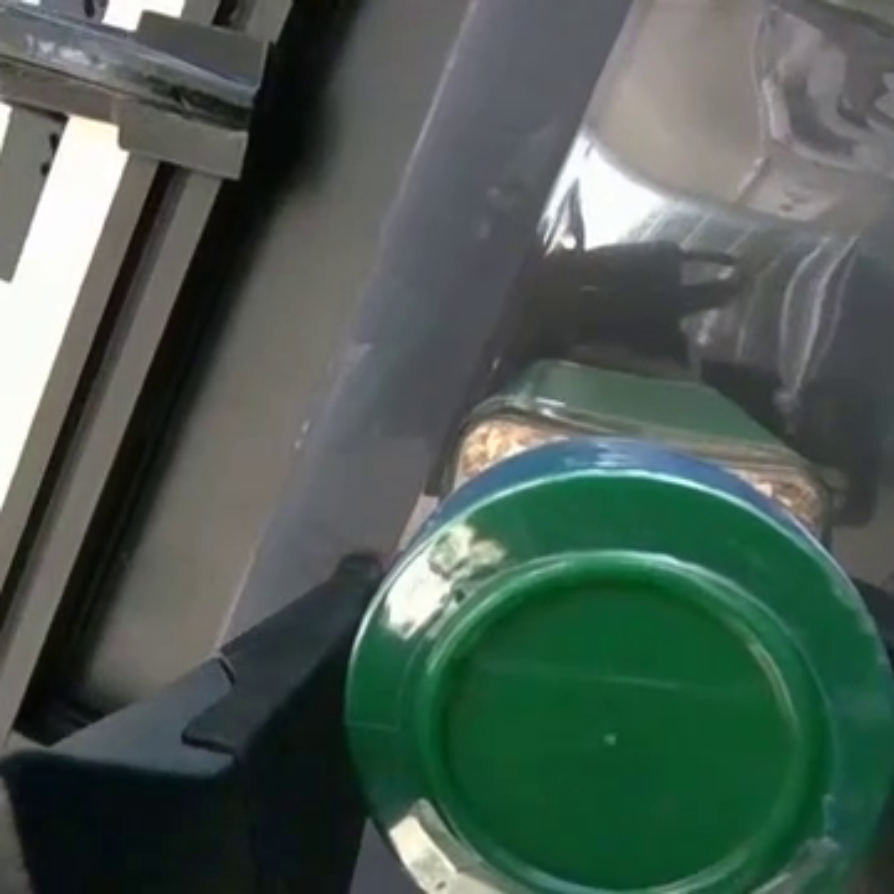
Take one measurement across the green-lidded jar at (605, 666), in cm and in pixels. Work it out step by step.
True size ≈ 4.6 cm
Endpoints: (351, 666), (887, 666)
Size in the image = 887 − 351 = 536 px
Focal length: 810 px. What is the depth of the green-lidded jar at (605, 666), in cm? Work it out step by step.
Depth = focal length × true size / size in the image = 810 × 4.6 / 536 = 7.0 cm
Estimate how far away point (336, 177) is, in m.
0.17
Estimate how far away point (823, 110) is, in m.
0.15
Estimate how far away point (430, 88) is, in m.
0.16
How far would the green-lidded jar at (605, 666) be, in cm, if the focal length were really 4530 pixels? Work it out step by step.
Depth = focal length × true size / size in the image = 4530 × 4.6 / 536 = 38.9 cm
